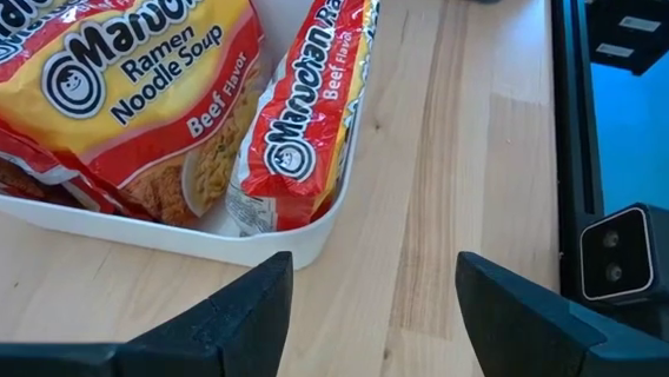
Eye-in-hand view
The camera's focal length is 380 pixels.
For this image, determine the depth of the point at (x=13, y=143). 15.6cm
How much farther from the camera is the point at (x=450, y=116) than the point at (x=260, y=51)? 6.1cm
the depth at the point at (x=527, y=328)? 7.1cm
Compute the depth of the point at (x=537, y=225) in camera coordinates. 24.1cm
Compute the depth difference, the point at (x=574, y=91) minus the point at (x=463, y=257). 18.7cm
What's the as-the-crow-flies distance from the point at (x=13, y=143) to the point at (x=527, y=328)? 19.4cm
